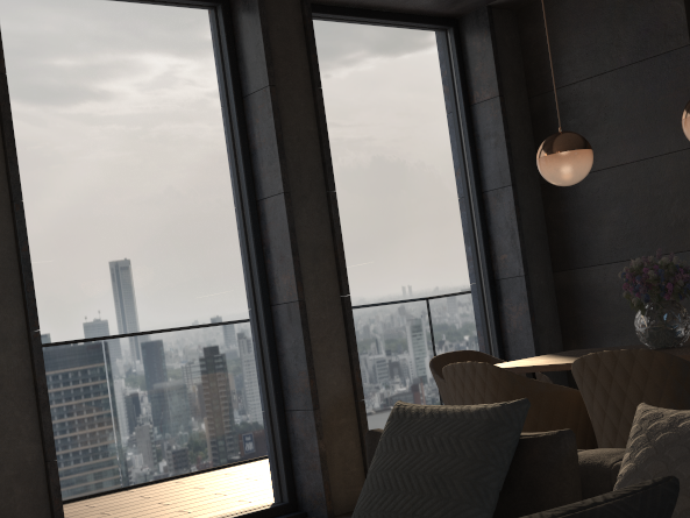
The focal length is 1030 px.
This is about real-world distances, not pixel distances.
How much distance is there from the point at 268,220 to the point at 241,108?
0.66m

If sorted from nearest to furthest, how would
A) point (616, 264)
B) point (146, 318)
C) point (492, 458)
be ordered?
point (492, 458) < point (146, 318) < point (616, 264)

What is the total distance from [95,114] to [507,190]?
9.51 feet

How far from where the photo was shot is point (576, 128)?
6934mm

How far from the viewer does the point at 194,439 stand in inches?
213

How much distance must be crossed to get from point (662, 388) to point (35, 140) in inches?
126

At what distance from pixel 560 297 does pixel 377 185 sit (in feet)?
5.06

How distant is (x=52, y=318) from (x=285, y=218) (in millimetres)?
1407

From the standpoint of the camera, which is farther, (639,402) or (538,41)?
(538,41)

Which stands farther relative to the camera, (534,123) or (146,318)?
(534,123)

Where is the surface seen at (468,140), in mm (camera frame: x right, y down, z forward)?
(826, -797, 7111)

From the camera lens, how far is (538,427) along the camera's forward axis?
3900 mm

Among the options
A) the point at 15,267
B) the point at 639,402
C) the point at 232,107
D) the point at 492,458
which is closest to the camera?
the point at 492,458

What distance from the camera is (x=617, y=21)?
21.9ft

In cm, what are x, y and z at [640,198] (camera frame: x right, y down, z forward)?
(183, -37, 661)

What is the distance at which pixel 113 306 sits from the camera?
521 centimetres

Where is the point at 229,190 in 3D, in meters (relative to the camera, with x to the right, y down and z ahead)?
(-0.65, -0.39, 5.80)

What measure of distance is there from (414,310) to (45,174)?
2.59 meters

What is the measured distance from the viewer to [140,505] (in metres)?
5.15

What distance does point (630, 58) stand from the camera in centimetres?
662

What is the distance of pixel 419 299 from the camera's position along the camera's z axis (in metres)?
6.65

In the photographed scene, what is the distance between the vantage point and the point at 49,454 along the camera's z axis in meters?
4.55

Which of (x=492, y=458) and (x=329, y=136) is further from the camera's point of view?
(x=329, y=136)
